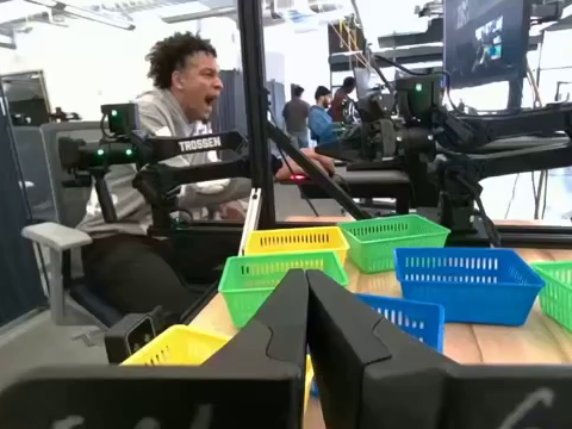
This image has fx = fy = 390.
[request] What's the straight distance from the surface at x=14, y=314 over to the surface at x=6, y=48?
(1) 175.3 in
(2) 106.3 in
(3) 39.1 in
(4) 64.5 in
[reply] 2
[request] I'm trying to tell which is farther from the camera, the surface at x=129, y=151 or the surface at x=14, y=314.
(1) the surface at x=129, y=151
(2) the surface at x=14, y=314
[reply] 2
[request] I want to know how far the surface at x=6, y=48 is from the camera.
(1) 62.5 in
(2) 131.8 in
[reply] 2
